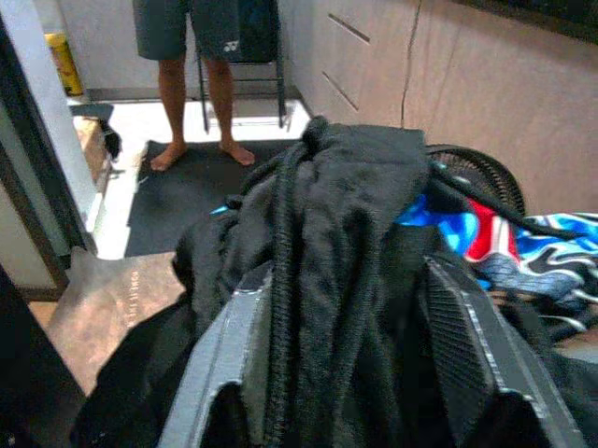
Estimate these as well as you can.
Input: Depth check: is pixel x=282, y=434 in front of pixel x=285, y=202 from the camera's point of view?
Output: Yep
Input: Tell me the distance from the camera to the black garment seen at x=328, y=242. In mm, please. Reply in plain English.
Output: In camera coordinates, the black garment seen at x=328, y=242 has a depth of 101 millimeters.
Input: Pixel x=361, y=280 — depth, in mm? Reply in plain English.
Output: The distance between the camera and pixel x=361, y=280 comes out to 100 millimeters.
Input: Need to know how much deeper pixel x=83, y=285 is than pixel x=430, y=310. In mm, please. Reply in plain English.
Output: Depth-wise, pixel x=83, y=285 exceeds pixel x=430, y=310 by 976 millimeters.
Input: Is pixel x=51, y=254 less than 1800 millimeters out from the lens?
Output: Yep
Input: What is the true 3D distance from pixel x=83, y=285 to the black garment seen at x=328, y=242, in mm? Reply in plain English.
Output: distance from pixel x=83, y=285 to the black garment seen at x=328, y=242 is roughly 1166 millimeters
Input: If I'm looking through this camera, how far away is pixel x=355, y=282, in mm? Reply in plain English.
Output: The distance from the camera to pixel x=355, y=282 is 100 millimeters.
Input: Determine the distance from pixel x=51, y=254 to pixel x=355, y=282. In mm, please. Reply in plain English.
Output: The Euclidean distance from pixel x=51, y=254 to pixel x=355, y=282 measures 1083 millimeters.
